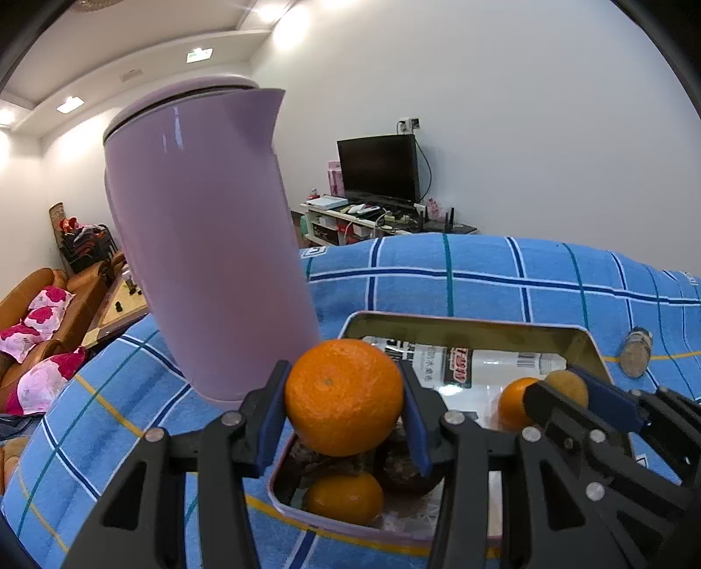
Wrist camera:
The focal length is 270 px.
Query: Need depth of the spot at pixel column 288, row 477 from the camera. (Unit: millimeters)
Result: 115
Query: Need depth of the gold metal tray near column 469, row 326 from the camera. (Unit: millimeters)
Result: 185
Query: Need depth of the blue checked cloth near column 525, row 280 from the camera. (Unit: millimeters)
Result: 223
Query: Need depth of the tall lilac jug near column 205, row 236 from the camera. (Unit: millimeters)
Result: 130
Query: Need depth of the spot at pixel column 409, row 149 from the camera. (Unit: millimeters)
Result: 1377
